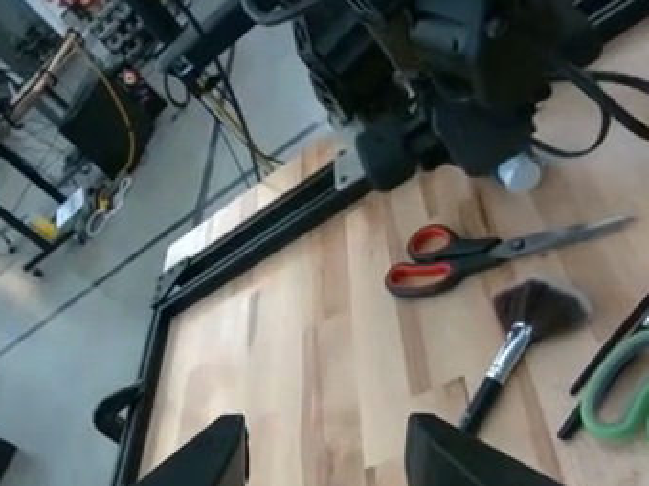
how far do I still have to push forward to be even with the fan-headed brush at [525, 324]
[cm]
Estimated 29.5 centimeters.
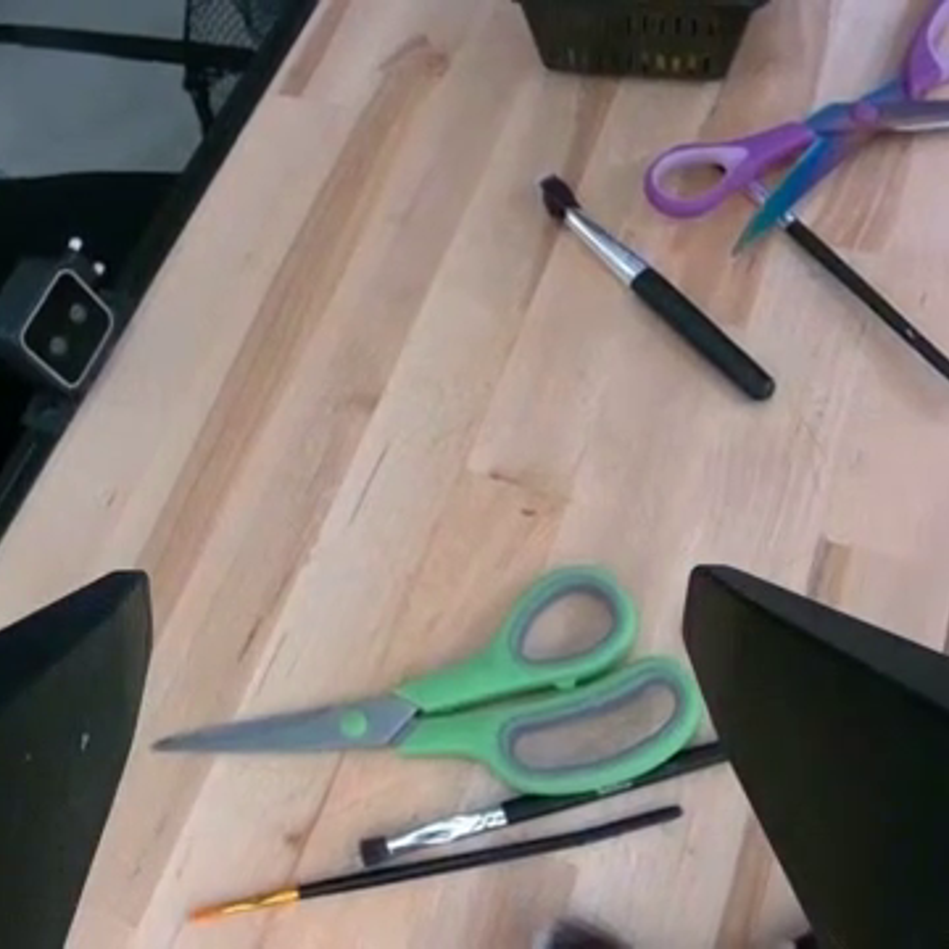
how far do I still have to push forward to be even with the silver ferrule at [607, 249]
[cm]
Estimated 27.8 centimeters.
